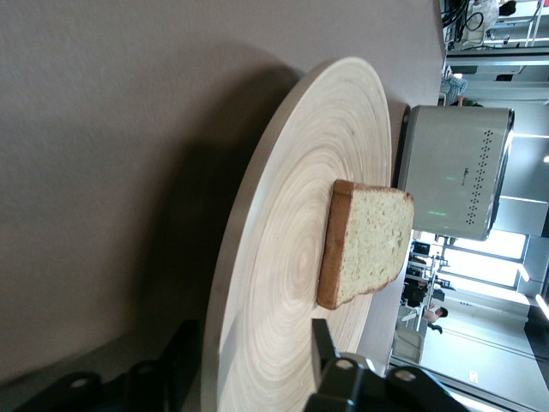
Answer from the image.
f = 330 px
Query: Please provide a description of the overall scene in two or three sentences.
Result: A slice of bread rests on a round, pale wooden board on a flat surface, with a light-coloured, box-shaped object bearing small dark markings beyond it. The image appears to be rotated sideways, and the background shows a bright indoor space with windows, ceiling lights and a person. Dark gripper fingers are visible along the lower edge.
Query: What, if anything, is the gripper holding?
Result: Nothing
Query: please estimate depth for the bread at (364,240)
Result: 0.312 meters.
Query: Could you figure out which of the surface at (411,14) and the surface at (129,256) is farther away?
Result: The surface at (411,14).
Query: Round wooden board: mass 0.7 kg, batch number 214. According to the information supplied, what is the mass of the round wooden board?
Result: 0.7 kg
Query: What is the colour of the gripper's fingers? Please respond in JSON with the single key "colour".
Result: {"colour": "black"}
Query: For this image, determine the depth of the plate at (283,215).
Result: 0.217 meters.
